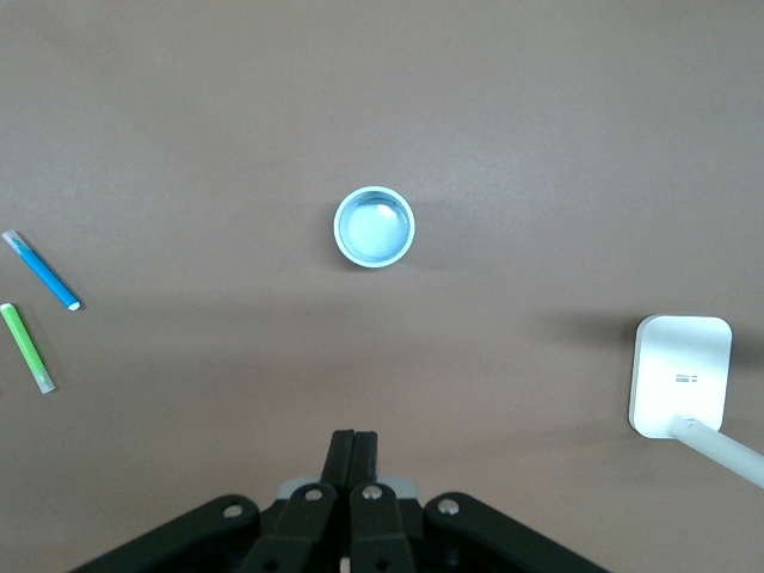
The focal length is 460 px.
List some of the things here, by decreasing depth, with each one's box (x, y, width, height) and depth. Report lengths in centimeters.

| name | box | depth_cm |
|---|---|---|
| green marker | [0, 303, 55, 91] | 61.5 |
| white lamp | [629, 315, 135, 173] | 60.8 |
| blue marker | [2, 230, 78, 80] | 60.0 |
| light blue round bowl | [334, 186, 81, 81] | 57.3 |

